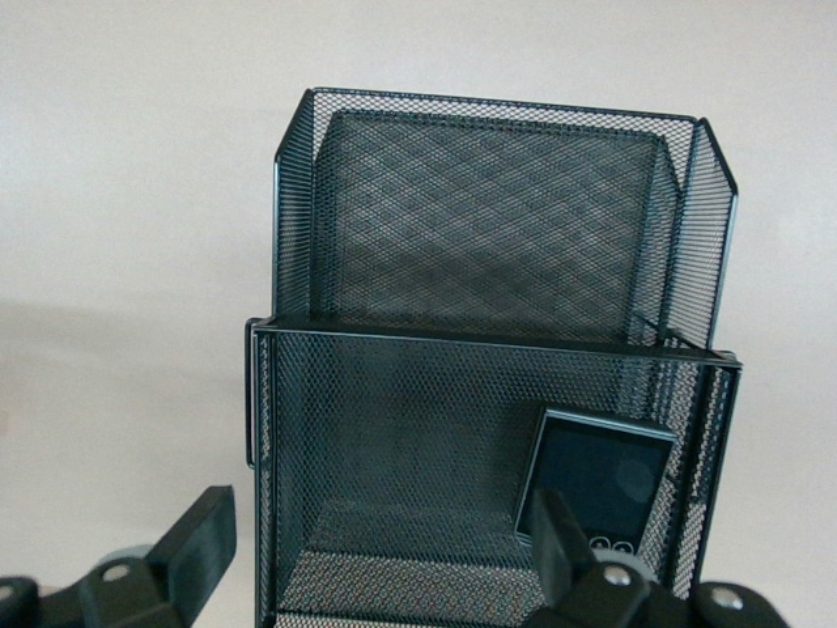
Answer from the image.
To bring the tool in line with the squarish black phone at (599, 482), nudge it right.
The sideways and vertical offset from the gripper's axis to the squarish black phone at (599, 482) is 11 cm to the right and 4 cm down.
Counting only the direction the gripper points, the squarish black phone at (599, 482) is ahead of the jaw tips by 11 cm.
